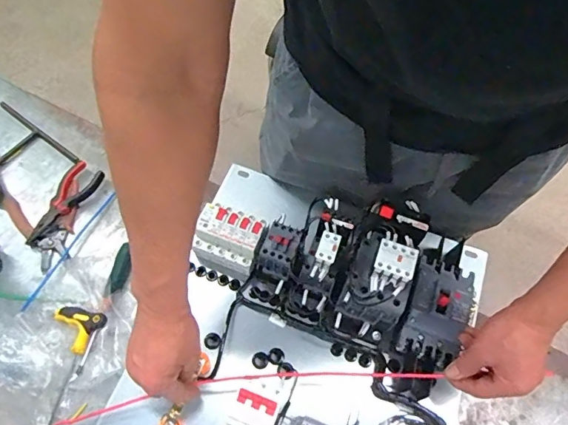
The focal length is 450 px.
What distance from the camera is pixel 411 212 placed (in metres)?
0.582

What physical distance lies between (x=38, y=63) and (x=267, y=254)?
142.9 cm

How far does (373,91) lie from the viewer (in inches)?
18.88

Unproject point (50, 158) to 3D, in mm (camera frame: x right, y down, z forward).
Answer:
(-388, -90, 745)

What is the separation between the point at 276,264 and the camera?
0.594m

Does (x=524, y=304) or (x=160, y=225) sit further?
(x=524, y=304)

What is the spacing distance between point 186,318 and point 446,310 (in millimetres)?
330

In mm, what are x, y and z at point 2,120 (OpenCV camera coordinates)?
(-482, -157, 767)

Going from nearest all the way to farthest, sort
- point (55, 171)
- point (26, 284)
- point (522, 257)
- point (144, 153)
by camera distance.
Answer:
point (144, 153) → point (26, 284) → point (55, 171) → point (522, 257)

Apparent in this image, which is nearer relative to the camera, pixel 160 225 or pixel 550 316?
pixel 160 225

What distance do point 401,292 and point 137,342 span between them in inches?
11.90

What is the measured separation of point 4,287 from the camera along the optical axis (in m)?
0.643

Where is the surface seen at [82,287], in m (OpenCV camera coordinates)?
(-0.286, 0.106, 0.632)

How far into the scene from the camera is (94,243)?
0.670 meters

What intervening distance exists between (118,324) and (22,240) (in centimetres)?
22.2

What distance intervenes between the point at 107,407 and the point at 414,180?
49.5 cm

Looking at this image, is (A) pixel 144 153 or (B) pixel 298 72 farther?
(B) pixel 298 72

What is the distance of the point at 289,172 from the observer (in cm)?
68.9

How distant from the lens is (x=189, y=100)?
32.4 centimetres

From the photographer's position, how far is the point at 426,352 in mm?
573

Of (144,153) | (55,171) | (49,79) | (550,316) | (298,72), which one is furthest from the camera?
(49,79)

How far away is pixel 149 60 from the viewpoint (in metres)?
0.288

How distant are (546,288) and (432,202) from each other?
0.215m
